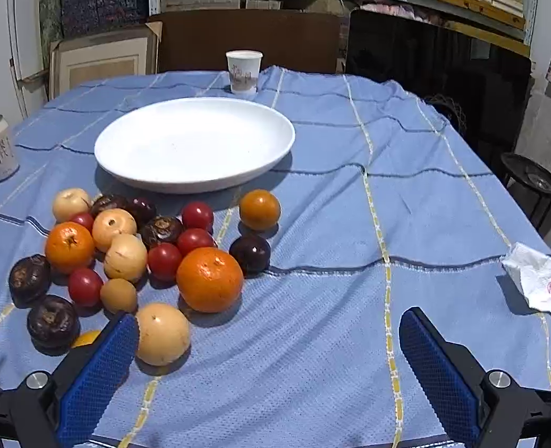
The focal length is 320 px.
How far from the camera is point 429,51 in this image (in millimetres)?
1164

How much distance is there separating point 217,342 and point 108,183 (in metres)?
0.251

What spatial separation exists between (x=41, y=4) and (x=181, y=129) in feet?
5.208

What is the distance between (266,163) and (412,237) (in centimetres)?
16.4

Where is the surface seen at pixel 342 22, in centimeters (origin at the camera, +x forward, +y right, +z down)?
(121.6, 29.8, -89.0)

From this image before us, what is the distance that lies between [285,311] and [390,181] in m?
0.232

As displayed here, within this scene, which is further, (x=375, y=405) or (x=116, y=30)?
(x=116, y=30)

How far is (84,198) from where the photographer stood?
286mm

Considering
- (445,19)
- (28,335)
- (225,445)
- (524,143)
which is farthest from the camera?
(524,143)

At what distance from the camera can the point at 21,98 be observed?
1.171m

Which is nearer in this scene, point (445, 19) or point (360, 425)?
point (360, 425)

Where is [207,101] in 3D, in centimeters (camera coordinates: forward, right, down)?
(48.3, -10.7, -19.5)

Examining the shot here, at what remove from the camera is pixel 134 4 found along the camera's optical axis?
4.041 feet

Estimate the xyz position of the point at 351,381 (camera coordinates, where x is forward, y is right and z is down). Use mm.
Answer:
(186, 49, 101)

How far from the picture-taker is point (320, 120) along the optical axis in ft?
1.743

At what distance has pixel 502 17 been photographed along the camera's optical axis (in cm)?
103.6

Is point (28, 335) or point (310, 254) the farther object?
point (310, 254)

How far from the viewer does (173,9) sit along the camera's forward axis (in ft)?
4.060

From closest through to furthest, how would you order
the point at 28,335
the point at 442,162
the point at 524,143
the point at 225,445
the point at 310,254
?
the point at 225,445, the point at 28,335, the point at 310,254, the point at 442,162, the point at 524,143

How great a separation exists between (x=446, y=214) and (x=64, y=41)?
1.827 m

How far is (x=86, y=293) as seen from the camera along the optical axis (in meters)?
0.207

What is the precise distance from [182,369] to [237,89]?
564 millimetres

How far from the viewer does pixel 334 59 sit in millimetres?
1314
